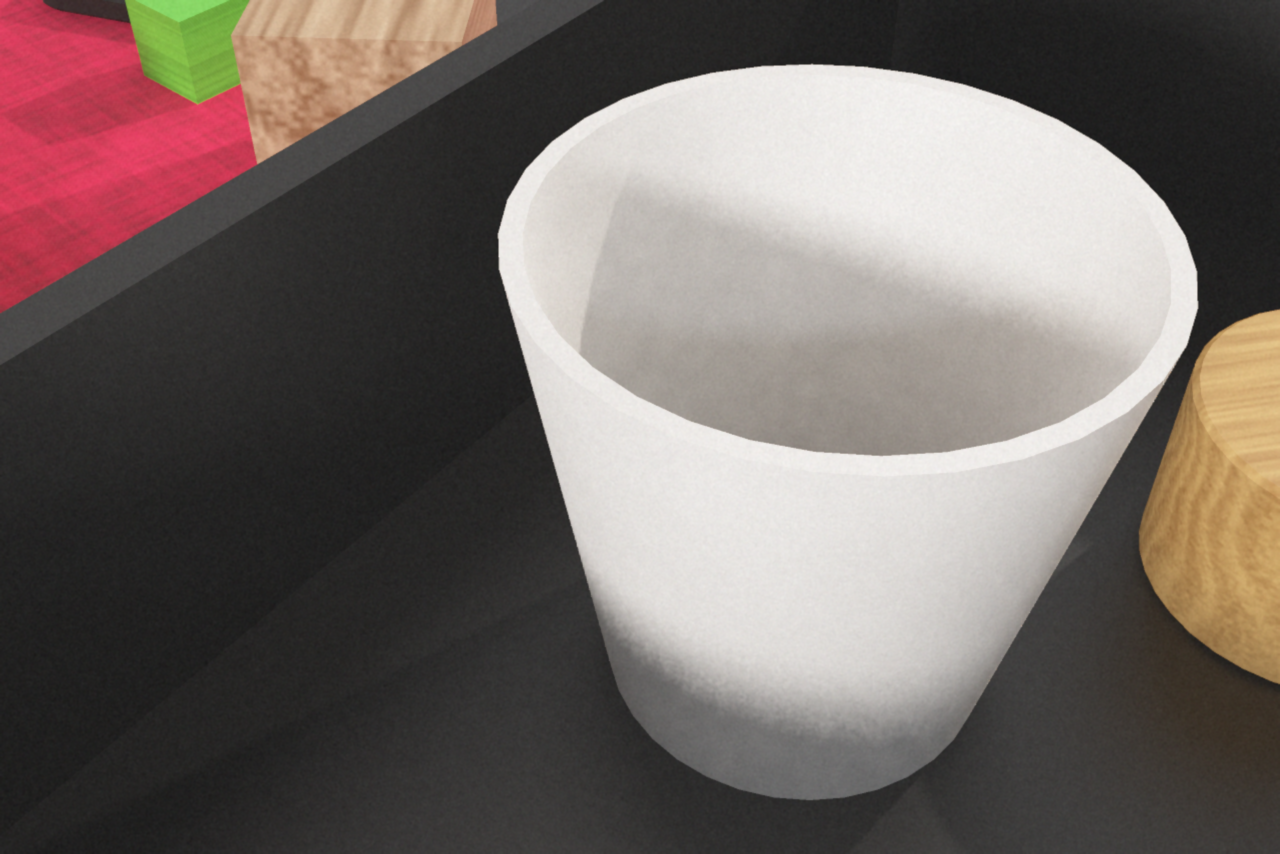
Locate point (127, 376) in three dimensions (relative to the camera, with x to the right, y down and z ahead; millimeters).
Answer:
(-68, -7, 192)

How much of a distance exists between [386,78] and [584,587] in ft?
0.396

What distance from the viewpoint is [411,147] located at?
0.720 feet

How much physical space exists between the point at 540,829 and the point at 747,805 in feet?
0.100

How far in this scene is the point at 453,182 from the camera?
232 mm

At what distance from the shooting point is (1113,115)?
0.325 meters

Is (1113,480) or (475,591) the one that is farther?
(1113,480)

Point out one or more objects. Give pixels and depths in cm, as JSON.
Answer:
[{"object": "cup", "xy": [838, 337], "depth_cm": 23.3}]

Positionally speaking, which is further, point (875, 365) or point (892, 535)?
point (875, 365)

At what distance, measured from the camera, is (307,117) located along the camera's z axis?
305mm

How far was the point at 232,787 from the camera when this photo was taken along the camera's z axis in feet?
0.703

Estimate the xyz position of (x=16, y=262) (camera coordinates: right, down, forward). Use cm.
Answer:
(-13.6, -3.6, 31.5)

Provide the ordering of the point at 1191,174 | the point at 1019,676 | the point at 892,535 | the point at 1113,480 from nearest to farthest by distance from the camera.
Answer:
the point at 892,535 → the point at 1019,676 → the point at 1113,480 → the point at 1191,174

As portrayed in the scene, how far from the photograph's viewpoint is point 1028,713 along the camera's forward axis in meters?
0.225

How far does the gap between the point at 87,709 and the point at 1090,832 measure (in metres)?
0.147

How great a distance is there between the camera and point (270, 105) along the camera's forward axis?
0.996 feet

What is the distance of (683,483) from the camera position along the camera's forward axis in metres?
0.160

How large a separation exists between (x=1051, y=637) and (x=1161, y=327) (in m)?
0.081
